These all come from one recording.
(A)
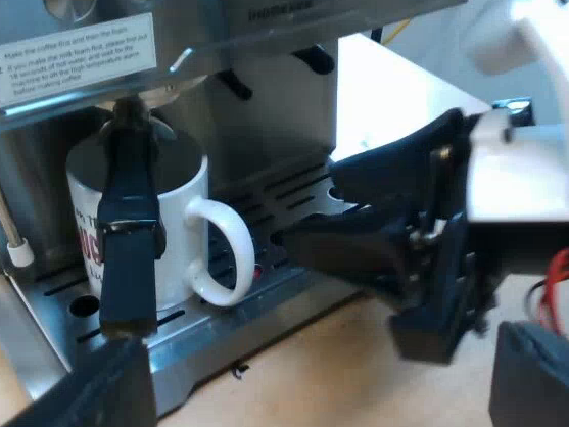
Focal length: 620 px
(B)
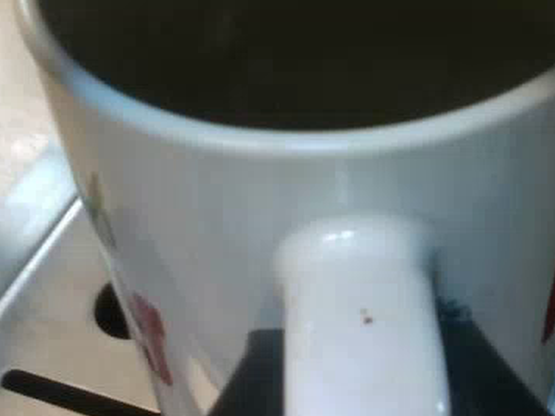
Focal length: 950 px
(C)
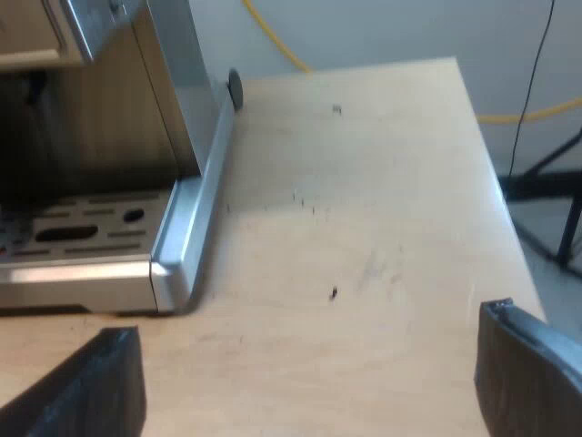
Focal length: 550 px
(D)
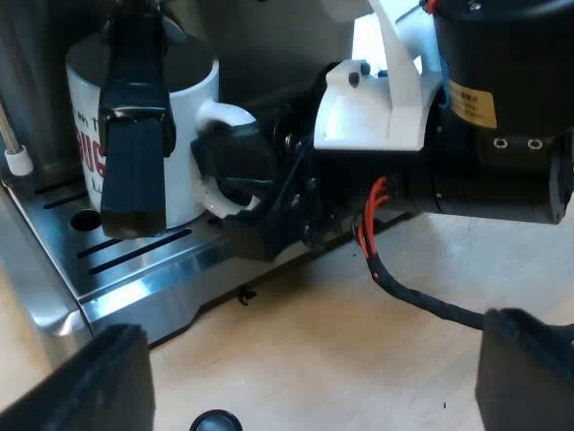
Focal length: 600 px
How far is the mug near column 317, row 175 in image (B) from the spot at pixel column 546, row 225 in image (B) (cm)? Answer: About 3.5 centimetres apart.
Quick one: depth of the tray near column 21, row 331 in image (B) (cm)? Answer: It's roughly 21.1 centimetres from the lens.
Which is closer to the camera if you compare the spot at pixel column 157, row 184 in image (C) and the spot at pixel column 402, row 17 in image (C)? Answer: Looks like the spot at pixel column 157, row 184 in image (C).
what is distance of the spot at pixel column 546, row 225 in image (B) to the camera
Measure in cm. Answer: Looks like 11.8 centimetres.
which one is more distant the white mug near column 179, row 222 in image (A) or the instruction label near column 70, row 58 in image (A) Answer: The white mug is further away.
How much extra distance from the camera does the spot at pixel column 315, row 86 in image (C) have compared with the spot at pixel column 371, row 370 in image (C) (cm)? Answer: Roughly 32.2 centimetres farther from the camera.
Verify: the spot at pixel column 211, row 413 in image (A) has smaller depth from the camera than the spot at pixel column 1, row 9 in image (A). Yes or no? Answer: No
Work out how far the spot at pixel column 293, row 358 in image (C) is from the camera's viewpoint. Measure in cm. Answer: Roughly 43.0 centimetres from the viewpoint.
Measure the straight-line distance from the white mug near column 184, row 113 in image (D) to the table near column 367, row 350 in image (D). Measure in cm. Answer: Approximately 19.1 centimetres.
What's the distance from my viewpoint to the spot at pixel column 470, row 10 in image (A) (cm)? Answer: The depth is 143.4 centimetres.
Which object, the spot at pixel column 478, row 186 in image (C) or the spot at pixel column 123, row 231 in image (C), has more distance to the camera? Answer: The spot at pixel column 478, row 186 in image (C).
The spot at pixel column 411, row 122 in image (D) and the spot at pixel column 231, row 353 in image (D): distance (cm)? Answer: Around 19.8 centimetres, point to point.
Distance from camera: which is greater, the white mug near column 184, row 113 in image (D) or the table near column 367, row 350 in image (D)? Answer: The table is more distant.
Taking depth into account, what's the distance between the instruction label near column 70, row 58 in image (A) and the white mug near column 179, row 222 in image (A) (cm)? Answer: roughly 12.9 centimetres
